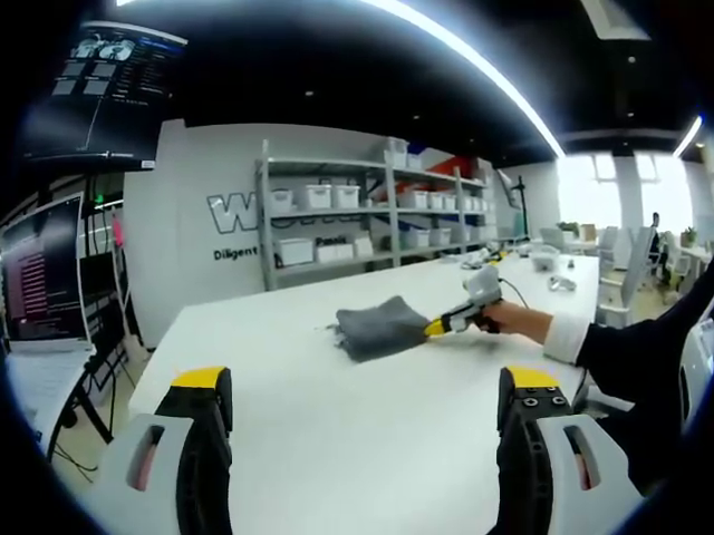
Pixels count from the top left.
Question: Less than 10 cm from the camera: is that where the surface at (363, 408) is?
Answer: No

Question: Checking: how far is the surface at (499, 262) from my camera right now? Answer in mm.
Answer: About 1343 mm from the camera.

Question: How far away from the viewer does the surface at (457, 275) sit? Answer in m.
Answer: Roughly 1.137 m.

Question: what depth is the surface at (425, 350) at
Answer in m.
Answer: 0.458 m.

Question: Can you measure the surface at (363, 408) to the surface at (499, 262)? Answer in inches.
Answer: roughly 54.6 in

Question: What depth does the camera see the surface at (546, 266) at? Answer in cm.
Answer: The camera is 96.1 cm from the surface at (546, 266).

